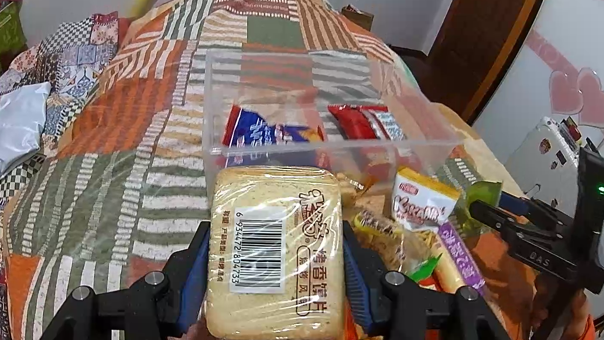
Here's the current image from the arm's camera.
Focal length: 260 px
Operator: From this photo, how wide is the barcode at x=259, y=239?
Robot: It's about 1.9 cm across.
